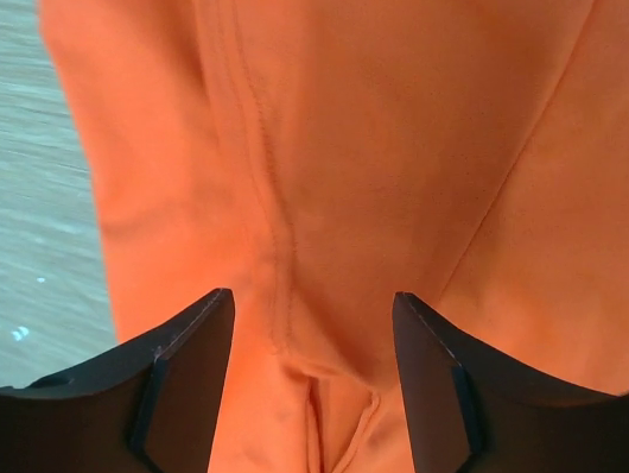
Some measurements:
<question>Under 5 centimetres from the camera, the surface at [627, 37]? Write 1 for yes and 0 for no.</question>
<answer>0</answer>
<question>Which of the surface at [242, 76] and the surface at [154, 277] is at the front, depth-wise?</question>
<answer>The surface at [242, 76].</answer>
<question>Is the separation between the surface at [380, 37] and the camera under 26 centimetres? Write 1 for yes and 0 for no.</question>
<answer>1</answer>
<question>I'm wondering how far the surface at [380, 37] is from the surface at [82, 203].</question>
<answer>16.5 centimetres.</answer>
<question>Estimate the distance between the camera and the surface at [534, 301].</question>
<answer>15.6 centimetres.</answer>
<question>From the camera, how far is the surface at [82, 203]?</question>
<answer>23.0 centimetres.</answer>
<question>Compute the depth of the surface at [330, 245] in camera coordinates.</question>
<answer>17.7 centimetres.</answer>
